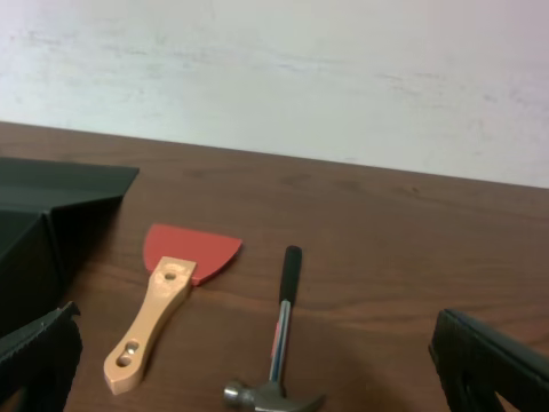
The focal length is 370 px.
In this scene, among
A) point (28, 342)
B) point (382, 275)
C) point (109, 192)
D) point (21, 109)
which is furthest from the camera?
point (21, 109)

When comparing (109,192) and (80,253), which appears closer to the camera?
(80,253)

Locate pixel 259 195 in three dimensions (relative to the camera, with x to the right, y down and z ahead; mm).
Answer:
(-21, -15, 498)

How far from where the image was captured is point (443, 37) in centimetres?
51.4

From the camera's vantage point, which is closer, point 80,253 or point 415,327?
point 415,327

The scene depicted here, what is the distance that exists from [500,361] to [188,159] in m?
0.53

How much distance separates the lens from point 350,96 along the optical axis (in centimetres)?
55.9

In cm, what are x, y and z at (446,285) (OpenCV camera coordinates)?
(17.3, 8.0, 38.3)

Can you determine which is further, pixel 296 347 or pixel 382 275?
pixel 382 275

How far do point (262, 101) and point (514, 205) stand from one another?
39.9 centimetres

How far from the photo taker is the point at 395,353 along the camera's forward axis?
0.30m

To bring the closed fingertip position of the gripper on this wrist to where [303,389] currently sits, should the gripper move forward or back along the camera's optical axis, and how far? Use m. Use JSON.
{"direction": "forward", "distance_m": 0.171}

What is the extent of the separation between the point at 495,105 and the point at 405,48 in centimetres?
16.3

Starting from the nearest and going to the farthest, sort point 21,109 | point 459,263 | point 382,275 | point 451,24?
point 382,275 → point 459,263 → point 451,24 → point 21,109

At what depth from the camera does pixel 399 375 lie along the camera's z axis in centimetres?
28.6

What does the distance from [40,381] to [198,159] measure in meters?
0.50

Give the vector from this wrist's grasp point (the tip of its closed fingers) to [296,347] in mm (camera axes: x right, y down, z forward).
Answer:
(23, 78, 202)

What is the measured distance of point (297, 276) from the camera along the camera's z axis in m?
0.37

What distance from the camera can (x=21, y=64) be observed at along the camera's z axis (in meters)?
0.56

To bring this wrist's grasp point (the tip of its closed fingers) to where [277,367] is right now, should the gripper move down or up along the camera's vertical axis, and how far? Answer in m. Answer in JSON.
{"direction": "down", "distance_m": 0.086}

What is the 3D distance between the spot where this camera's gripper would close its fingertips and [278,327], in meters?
0.23

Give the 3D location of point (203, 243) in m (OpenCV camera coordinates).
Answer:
(-0.074, 0.038, 0.381)

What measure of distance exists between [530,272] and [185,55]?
0.52m

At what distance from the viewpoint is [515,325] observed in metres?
0.35

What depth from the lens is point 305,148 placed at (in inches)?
23.78

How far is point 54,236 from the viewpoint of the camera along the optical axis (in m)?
0.28

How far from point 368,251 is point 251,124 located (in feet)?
0.93
